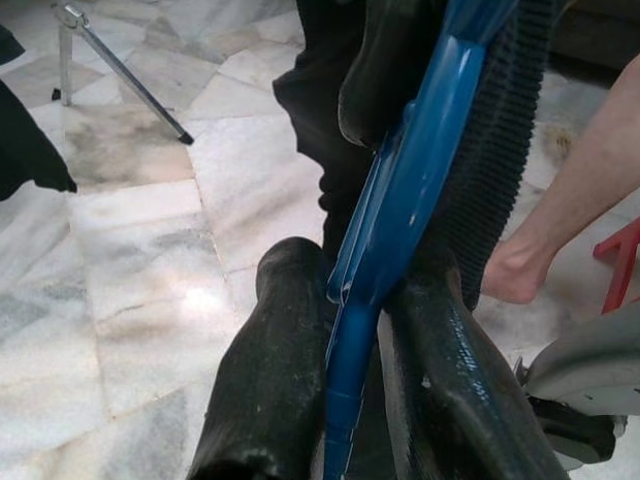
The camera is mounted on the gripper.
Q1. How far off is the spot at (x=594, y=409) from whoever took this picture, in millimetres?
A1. 356 mm.

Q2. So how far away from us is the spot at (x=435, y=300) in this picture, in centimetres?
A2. 6.7 cm.

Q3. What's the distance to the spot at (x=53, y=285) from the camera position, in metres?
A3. 0.897 m.

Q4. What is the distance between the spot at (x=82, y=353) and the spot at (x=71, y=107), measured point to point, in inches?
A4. 30.8 in.

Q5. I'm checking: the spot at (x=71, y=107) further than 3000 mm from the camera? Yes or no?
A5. No.

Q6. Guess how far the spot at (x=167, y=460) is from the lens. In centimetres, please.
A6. 70.6 cm.

